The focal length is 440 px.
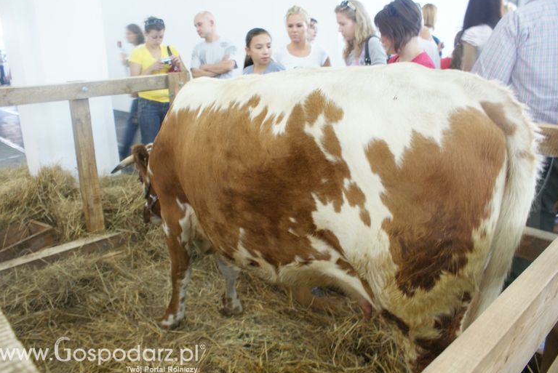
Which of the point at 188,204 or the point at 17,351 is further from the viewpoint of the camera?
the point at 188,204

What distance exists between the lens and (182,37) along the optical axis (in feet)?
27.5

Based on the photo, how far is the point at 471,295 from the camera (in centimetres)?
140

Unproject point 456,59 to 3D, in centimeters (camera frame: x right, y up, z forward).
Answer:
(132, 94, 327)

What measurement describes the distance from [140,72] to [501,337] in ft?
15.0

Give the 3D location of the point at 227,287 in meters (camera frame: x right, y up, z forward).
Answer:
(-0.33, -0.64, 2.79)

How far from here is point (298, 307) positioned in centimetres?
283

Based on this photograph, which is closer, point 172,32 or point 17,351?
point 17,351

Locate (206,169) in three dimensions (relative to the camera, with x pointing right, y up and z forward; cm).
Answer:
(-33, 8, 198)

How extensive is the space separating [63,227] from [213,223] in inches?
81.2

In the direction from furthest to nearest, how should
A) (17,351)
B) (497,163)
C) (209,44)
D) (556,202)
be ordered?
(209,44), (556,202), (497,163), (17,351)

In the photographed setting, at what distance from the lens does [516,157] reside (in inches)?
51.6

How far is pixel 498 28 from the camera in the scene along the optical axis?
2176 mm

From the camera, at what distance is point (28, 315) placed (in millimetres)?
2733

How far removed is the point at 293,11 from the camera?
12.7ft

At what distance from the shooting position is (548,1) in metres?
2.10

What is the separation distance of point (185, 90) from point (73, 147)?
2590 mm

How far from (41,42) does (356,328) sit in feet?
12.4

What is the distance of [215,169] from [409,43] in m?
1.56

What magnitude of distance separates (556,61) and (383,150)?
4.41 ft

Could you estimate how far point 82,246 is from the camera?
342 centimetres

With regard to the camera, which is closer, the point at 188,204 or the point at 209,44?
the point at 188,204

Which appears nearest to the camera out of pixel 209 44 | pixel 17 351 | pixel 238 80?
pixel 17 351
